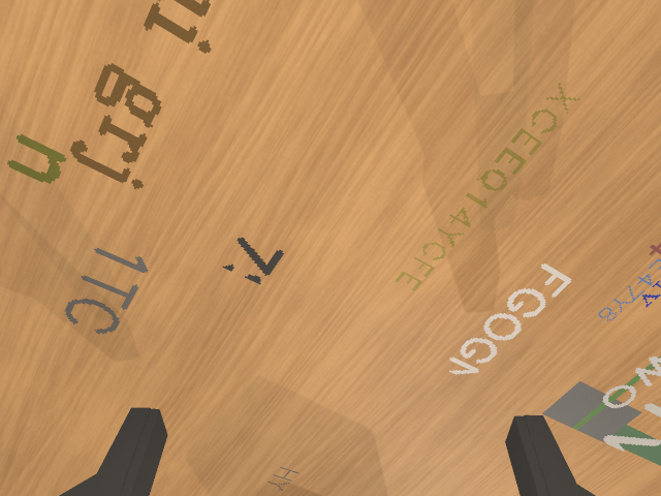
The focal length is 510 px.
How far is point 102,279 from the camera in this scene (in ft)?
0.404

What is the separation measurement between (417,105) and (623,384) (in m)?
0.111

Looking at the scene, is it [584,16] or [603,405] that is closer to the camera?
[584,16]

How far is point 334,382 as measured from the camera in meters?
0.147

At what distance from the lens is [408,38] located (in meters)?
0.099

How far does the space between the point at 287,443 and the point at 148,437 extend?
0.165 feet

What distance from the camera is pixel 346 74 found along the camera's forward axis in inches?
4.02

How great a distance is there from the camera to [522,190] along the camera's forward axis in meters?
0.119

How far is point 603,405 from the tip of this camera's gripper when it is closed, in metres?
0.089

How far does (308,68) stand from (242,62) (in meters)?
0.013

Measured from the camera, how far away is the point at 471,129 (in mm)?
110

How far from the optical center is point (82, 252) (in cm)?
11.9

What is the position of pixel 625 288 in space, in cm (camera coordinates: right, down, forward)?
(7.8, 1.1, 13.6)

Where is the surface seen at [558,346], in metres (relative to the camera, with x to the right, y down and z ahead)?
(0.064, 0.028, 0.145)

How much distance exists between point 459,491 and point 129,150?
0.503ft

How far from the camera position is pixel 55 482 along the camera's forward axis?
0.528ft

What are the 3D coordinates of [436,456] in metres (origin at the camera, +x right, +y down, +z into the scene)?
(0.034, 0.068, 0.167)

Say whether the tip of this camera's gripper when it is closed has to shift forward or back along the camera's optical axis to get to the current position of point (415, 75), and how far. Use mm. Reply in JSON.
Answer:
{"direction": "back", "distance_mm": 28}

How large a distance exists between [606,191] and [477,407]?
74 millimetres

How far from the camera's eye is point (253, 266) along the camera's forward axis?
0.408ft

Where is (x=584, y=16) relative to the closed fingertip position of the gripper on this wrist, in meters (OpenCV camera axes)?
(0.048, -0.090, -0.032)

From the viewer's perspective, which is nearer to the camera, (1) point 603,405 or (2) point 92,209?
(2) point 92,209

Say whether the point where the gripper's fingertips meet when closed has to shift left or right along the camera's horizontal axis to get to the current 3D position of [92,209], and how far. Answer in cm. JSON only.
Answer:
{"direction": "left", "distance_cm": 5.4}
